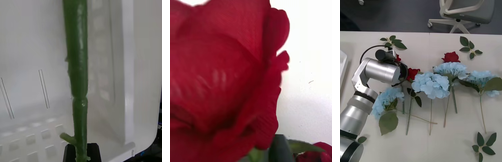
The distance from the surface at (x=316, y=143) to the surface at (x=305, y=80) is 5.8 centimeters.
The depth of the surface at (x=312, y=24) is 11.8 centimeters.
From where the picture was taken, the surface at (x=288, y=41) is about 11.4 centimeters away.
